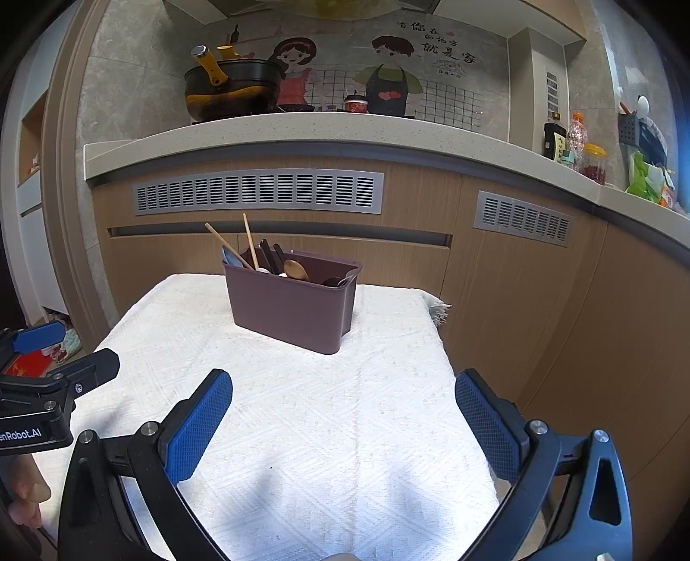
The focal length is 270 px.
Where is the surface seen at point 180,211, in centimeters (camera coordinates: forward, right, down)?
(48.9, -36.0, -18.0)

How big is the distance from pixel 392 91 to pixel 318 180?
0.69m

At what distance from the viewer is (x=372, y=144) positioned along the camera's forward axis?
0.42 m

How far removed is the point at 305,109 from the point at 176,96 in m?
0.56

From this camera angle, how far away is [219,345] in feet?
1.13

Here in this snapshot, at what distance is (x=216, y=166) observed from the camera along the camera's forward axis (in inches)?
17.56

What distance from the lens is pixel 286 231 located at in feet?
1.70

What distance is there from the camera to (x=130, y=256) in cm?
54.2

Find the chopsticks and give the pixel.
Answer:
(250, 242)

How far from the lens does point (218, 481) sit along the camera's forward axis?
17.7cm

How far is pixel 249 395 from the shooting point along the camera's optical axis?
277 millimetres

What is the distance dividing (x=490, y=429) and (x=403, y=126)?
1.504 ft

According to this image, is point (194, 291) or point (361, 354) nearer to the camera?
point (361, 354)

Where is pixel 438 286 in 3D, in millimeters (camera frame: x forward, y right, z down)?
(545, 203, -14)

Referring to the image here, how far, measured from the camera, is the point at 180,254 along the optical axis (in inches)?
21.16

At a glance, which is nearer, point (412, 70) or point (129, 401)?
point (129, 401)

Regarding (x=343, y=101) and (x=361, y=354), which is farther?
(x=343, y=101)

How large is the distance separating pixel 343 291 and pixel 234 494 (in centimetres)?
24.8
